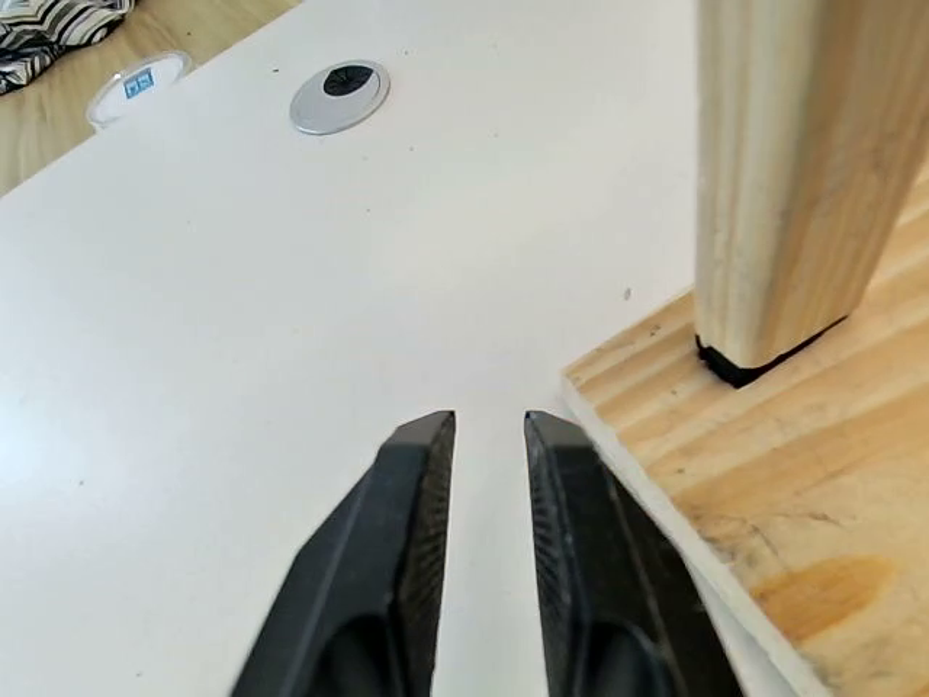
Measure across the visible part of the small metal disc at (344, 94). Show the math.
Real size ≈ 6.0 cm
Edges: (292, 120), (387, 73)
Size in the image = √((387 - 292)² + (120 - 73)²) = 106 px
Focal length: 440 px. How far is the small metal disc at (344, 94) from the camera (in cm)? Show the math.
Distance from the camera = focal length · real size / size in the image = 440 · 6.0 / 106 = 24.9 cm
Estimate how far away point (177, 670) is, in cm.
13.4
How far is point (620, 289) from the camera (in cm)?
15.7
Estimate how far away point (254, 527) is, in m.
0.149
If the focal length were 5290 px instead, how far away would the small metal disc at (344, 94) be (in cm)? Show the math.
Distance from the camera = focal length · real size / size in the image = 5290 · 6.0 / 106 = 299.4 cm
